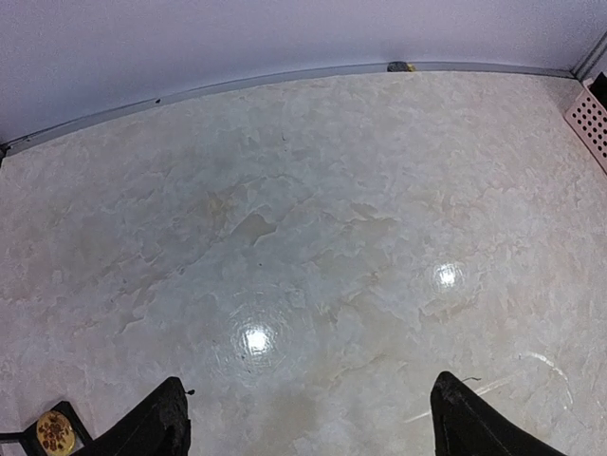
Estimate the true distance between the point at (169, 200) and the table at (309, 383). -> 0.221 m
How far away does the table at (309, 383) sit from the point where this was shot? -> 0.264 m
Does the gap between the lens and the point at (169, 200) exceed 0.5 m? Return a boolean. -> false
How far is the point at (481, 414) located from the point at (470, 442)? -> 0.009 m
